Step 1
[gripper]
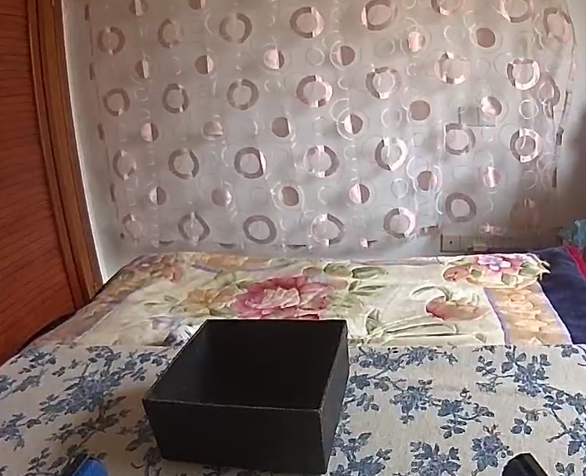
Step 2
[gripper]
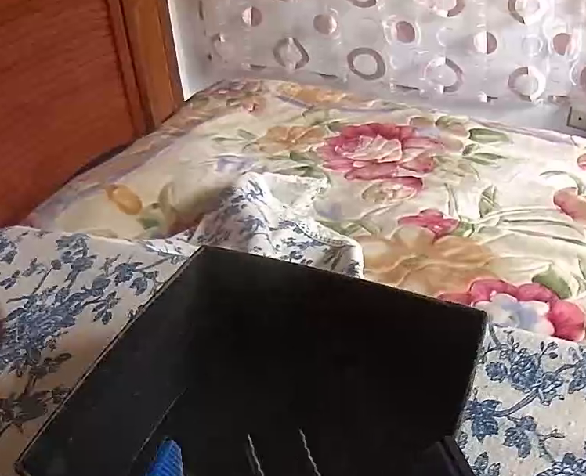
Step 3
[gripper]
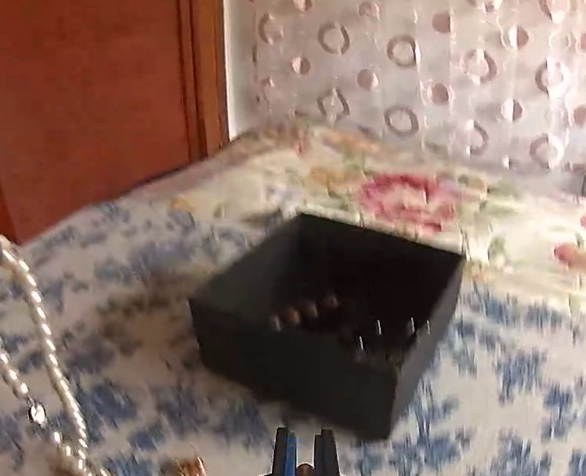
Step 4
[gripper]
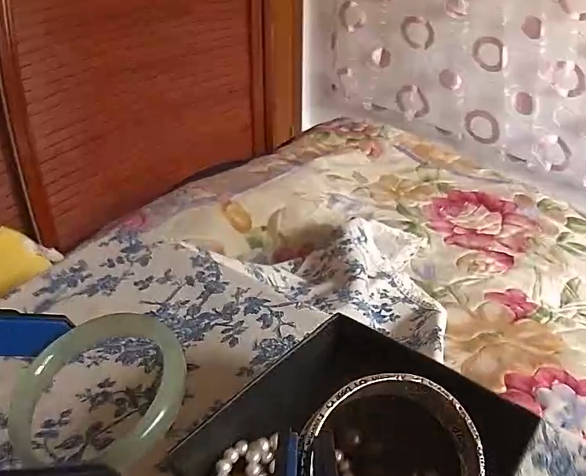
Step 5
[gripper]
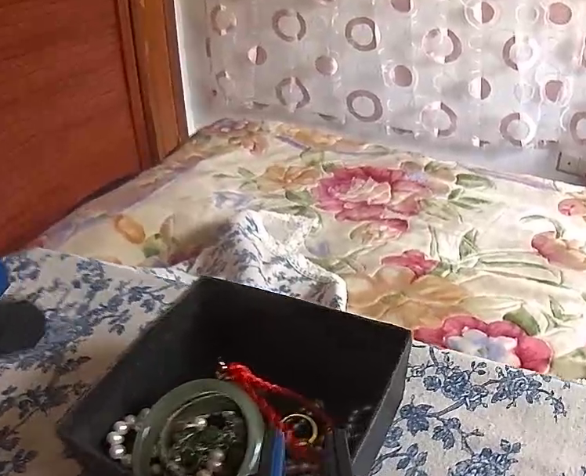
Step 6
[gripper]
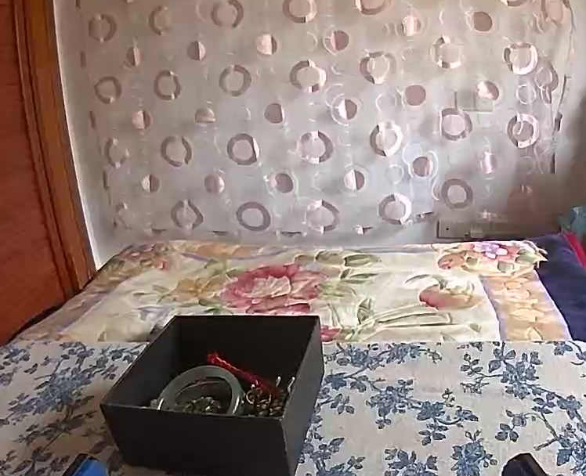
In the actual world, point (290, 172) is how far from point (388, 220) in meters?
Estimated: 0.49 m.
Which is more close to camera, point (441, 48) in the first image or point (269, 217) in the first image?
That would be point (441, 48) in the first image.
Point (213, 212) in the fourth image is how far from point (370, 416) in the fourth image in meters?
Estimated: 0.73 m.
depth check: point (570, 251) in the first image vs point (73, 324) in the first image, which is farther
It would be point (570, 251) in the first image.
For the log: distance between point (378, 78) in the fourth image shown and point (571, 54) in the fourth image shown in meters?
approx 0.87 m
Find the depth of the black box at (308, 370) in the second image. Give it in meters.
Its depth is about 0.21 m.
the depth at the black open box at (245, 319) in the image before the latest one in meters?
Looks like 0.27 m.
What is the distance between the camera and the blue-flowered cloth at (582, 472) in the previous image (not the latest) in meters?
The blue-flowered cloth at (582, 472) in the previous image (not the latest) sits about 0.20 m away.
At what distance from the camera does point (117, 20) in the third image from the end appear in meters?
0.90 m from the camera.
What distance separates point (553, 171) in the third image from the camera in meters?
Roughly 1.86 m from the viewpoint.
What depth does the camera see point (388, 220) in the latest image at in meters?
2.19 m.
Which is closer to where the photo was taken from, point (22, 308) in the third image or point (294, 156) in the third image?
Point (22, 308) in the third image.
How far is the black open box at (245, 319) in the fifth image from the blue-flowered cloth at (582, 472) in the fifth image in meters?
It's about 0.21 m.
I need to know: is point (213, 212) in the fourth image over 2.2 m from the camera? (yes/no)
no
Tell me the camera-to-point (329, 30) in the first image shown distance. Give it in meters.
It's about 2.00 m away.
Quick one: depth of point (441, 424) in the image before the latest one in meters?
0.24 m or so.
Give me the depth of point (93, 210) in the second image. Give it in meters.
It's about 0.81 m away.
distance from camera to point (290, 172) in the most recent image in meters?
Estimated at 2.19 m.
